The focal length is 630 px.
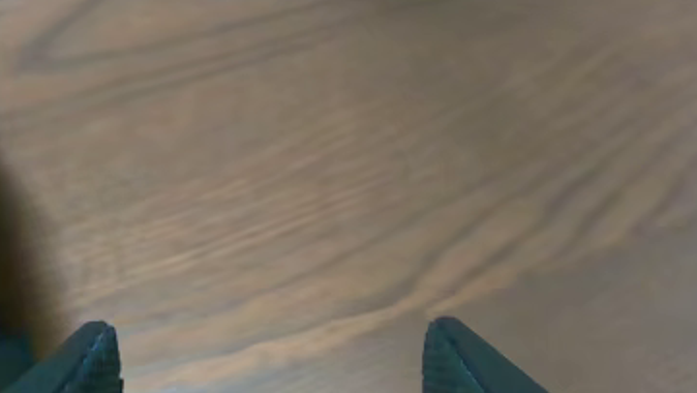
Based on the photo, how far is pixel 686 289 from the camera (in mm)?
432

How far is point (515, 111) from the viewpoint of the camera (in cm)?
43.5

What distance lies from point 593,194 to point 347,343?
0.19 m

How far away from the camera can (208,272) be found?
393 millimetres

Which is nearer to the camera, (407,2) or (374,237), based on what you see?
(374,237)

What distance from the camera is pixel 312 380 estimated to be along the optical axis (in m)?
0.39

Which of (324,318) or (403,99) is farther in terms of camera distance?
(403,99)

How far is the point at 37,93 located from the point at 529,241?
1.104ft

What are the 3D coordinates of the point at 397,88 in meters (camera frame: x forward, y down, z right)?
(0.427, -0.073, 0.032)

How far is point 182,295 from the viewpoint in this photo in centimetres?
38.9

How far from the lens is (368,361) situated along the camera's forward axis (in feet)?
1.31

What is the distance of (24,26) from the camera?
1.309 ft

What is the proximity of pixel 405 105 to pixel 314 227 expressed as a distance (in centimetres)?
10.2

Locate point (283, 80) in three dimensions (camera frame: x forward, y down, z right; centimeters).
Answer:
(41.8, -7.8, -4.4)

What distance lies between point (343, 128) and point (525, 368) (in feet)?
0.61

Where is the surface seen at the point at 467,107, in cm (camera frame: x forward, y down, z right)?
(43.1, -6.0, 7.8)

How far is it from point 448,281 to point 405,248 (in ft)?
0.11

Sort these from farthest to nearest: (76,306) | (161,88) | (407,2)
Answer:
1. (407,2)
2. (161,88)
3. (76,306)

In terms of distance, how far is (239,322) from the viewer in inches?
15.42

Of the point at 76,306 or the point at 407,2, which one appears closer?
the point at 76,306

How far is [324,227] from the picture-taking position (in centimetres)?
40.7

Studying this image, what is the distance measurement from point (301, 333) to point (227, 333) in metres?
0.04

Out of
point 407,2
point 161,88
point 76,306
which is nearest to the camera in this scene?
point 76,306
